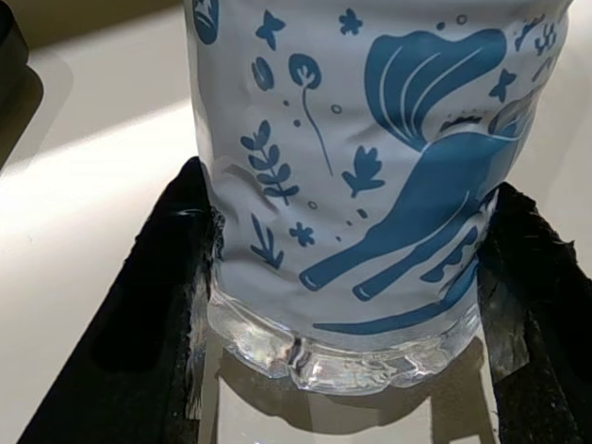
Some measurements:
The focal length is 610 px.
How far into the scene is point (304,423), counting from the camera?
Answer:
14.8 cm or so.
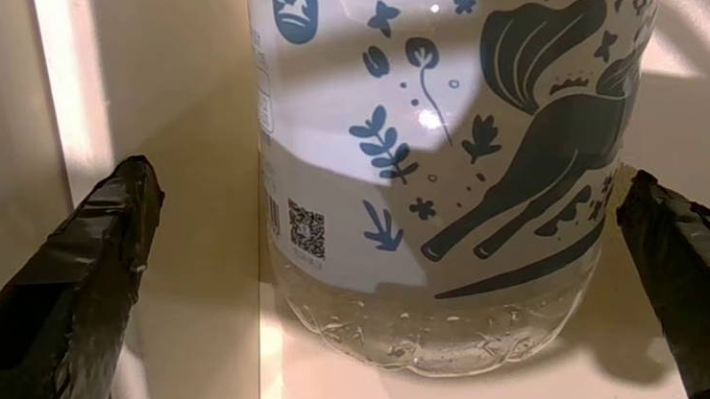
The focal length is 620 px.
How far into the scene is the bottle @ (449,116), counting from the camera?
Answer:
9.1 cm or so.
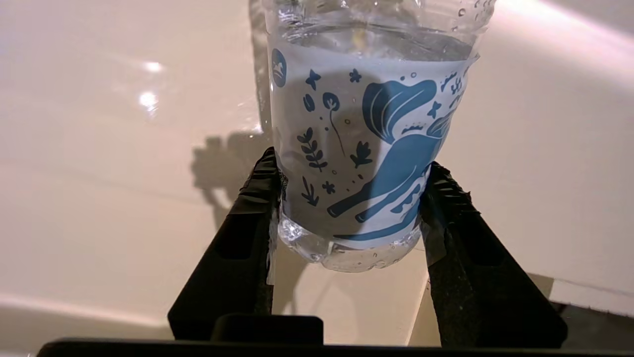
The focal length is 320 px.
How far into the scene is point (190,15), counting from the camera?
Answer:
19.3 cm or so.
